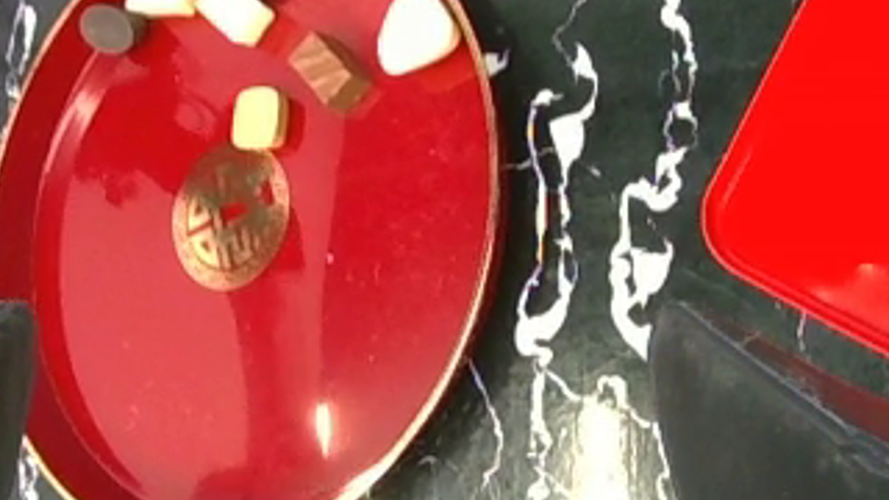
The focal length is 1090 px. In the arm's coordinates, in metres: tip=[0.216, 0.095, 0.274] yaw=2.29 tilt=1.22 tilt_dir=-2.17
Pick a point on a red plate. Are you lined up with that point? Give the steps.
Red plate: pixel (256, 320)
Where the gripper would land, going straight down: (803, 416)
Offset right in the image ~ -0.227 m
Offset up in the image ~ 0.053 m
Image right, in the arm's axes = (cos(yaw), sin(yaw)) = (cos(2.29), sin(2.29)) = (-0.659, 0.752)
Image up, in the arm's axes = (-sin(yaw), cos(yaw)) = (-0.752, -0.659)
Move = offset right * image right + offset up * image up = -0.227 * (-0.659, 0.752) + 0.053 * (-0.752, -0.659) = (0.110, -0.206) m
Goal = tip + move = (0.216, 0.095) + (0.110, -0.206) = (0.326, -0.111) m
Length of the move = sqrt(0.110**2 + (-0.206)**2) = 0.234 m
Lined up (within 0.02 m)? 0.234 >= 0.02, so no
